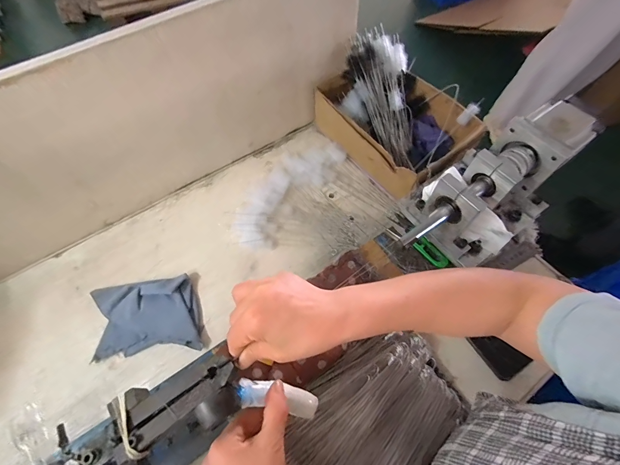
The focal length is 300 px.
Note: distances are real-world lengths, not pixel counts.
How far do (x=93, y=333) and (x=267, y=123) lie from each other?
18.53 inches

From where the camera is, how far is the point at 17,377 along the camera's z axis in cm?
43.2

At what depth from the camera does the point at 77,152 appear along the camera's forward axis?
42.6 cm

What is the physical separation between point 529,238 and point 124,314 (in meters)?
0.672

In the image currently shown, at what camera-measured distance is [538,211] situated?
0.449 m

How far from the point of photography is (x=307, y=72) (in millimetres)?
573

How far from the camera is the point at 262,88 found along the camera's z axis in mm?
543

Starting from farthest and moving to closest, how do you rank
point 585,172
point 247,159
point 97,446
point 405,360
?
point 585,172 → point 247,159 → point 405,360 → point 97,446

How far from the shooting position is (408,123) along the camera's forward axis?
57.0cm

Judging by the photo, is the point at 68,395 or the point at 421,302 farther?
the point at 68,395

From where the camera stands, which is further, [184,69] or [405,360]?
[184,69]

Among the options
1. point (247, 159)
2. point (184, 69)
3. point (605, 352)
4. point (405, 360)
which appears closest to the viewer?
point (605, 352)

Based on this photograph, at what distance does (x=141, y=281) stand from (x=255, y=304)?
0.336 metres

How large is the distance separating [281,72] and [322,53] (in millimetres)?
89

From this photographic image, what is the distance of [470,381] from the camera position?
427 millimetres

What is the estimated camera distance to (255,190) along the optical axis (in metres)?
0.550

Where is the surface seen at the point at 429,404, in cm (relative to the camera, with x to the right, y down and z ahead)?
(15.7, 22.5, 39.1)

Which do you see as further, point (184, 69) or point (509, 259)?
point (509, 259)

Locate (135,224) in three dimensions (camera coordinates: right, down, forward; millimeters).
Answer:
(-324, -14, 555)

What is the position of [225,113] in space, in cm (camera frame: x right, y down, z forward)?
(-14.7, -20.6, 52.1)

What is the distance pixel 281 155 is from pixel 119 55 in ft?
0.956

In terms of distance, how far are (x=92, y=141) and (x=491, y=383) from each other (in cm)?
65.9

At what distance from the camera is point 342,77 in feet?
1.971
